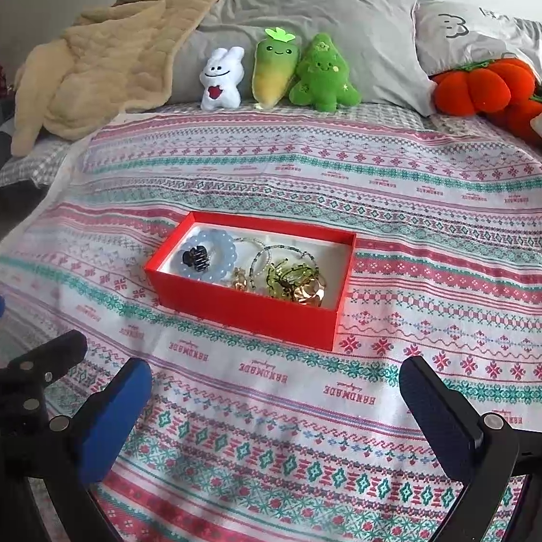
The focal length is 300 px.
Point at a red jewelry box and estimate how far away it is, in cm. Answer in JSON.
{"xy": [289, 321], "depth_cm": 23.0}
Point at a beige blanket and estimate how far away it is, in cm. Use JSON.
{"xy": [110, 64], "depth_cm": 69.8}
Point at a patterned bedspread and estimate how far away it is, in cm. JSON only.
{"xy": [263, 450], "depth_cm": 18.8}
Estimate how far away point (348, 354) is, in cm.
23.8
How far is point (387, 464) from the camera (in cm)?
17.3
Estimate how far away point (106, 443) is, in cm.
6.5
